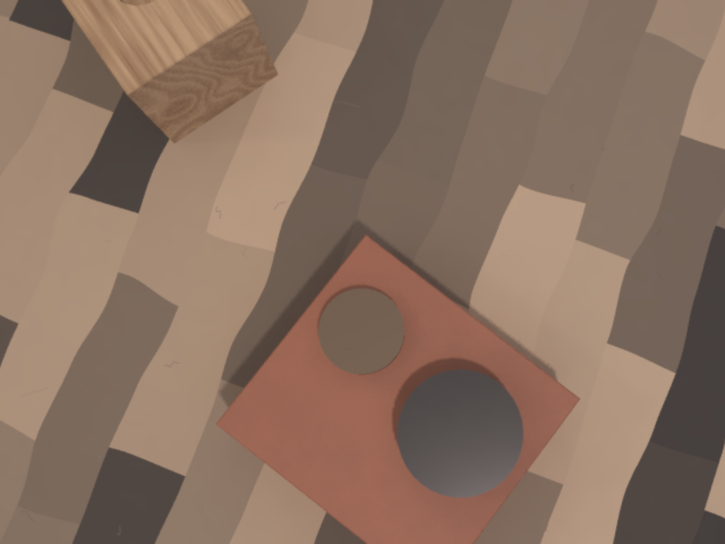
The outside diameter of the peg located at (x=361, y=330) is 32 millimeters.
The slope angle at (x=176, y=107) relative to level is 90 deg.
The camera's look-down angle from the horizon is 82 deg.
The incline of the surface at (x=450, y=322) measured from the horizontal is 0 deg.
